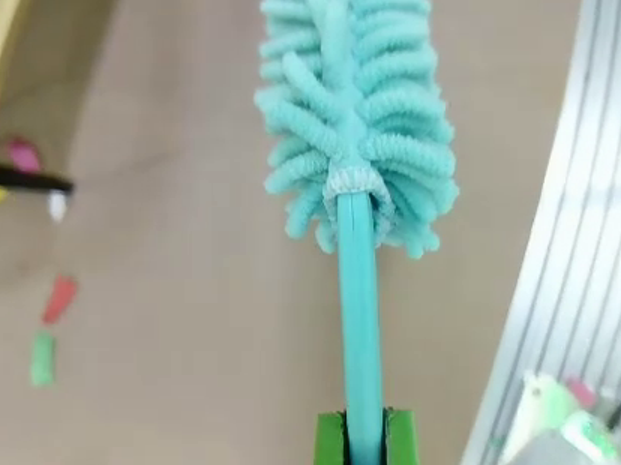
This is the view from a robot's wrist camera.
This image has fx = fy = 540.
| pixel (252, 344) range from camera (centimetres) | 44.9 |
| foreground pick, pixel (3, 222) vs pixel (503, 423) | pixel (3, 222) |
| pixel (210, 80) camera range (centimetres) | 44.7 |
